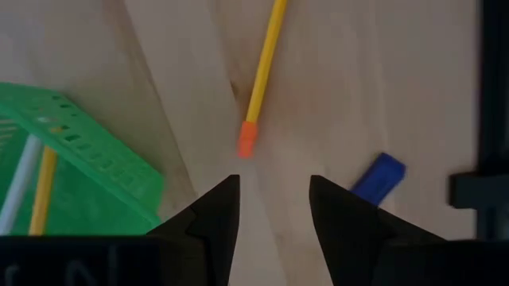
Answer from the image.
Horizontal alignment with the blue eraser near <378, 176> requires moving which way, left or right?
right
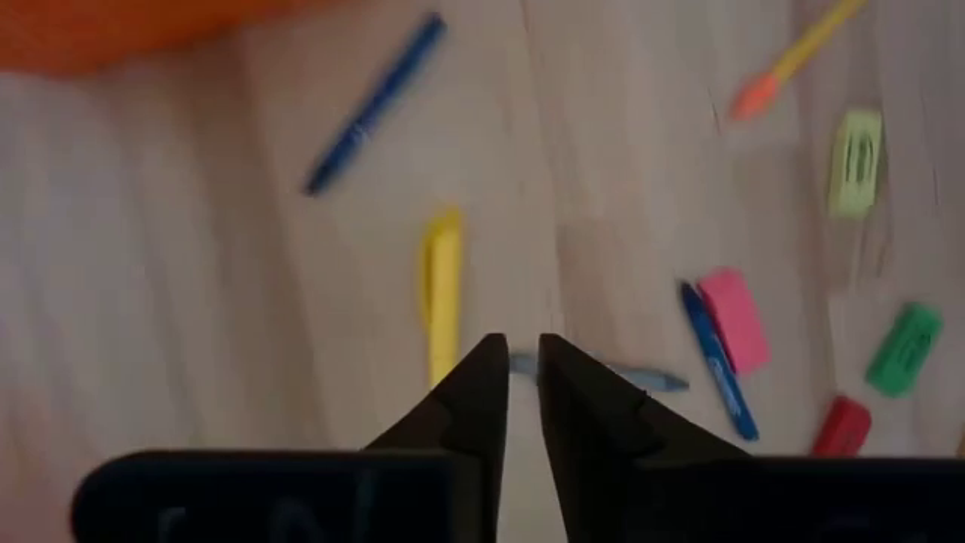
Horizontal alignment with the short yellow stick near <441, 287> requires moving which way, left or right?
left
